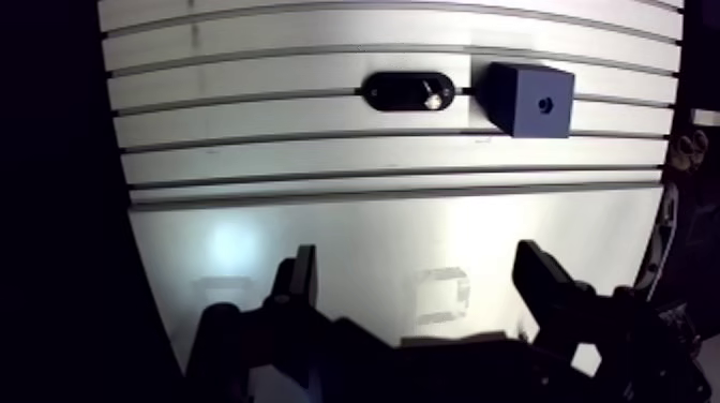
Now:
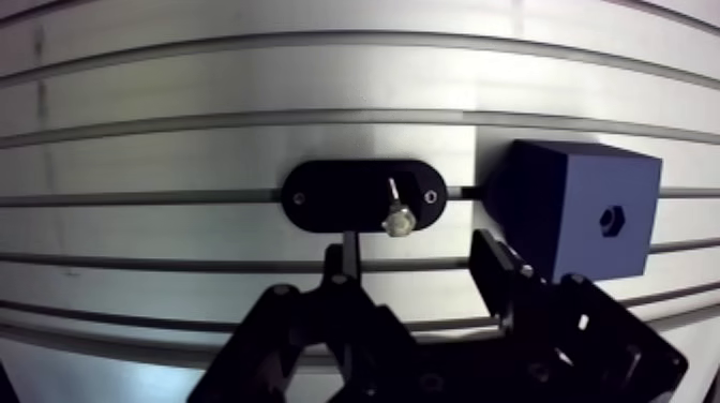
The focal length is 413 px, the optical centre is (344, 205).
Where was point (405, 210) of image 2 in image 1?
[435, 96]
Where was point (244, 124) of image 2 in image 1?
[340, 51]
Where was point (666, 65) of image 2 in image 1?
[593, 19]
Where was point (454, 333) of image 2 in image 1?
[459, 178]
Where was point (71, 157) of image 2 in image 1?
[219, 72]
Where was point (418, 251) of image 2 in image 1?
[439, 123]
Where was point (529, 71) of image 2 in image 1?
[501, 23]
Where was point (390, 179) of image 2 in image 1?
[425, 82]
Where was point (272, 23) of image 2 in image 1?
out of view
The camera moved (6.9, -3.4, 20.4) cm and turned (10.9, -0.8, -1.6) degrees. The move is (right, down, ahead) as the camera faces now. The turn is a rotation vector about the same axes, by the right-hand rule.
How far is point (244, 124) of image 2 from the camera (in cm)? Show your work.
Match in image 1: (340, 51)
Lens distortion: too large to triangulate
Depth: about 25.6 cm
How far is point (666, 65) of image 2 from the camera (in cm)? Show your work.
Match in image 1: (593, 19)
Lens distortion: too large to triangulate
Depth: about 24.1 cm
